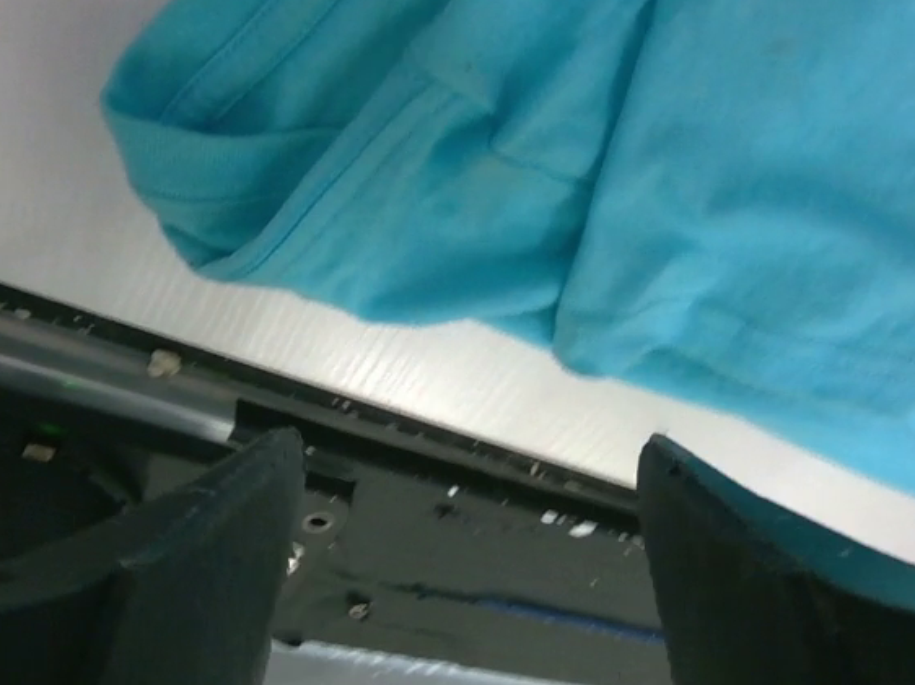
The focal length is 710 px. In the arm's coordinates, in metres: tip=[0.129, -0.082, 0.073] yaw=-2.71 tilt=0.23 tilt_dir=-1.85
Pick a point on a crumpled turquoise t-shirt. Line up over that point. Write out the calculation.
Crumpled turquoise t-shirt: at (736, 165)
Where the gripper would land: (435, 315)
Error right in the picture: about 0.074 m
Error up in the picture: about 0.039 m
Picture right, in the arm's axes = (cos(yaw), sin(yaw)) = (cos(-2.71), sin(-2.71)) = (-0.908, -0.418)
Picture up, in the arm's axes = (-sin(yaw), cos(yaw)) = (0.418, -0.908)
Move = error right * picture right + error up * picture up = 0.074 * (-0.908, -0.418) + 0.039 * (0.418, -0.908) = (-0.051, -0.066) m
Goal = tip + move = (0.129, -0.082) + (-0.051, -0.066) = (0.078, -0.148) m
Distance to move = sqrt((-0.051)^2 + (-0.066)^2) = 0.083 m
Lined up before the move (within 0.02 m)? 0.083 >= 0.02, so no
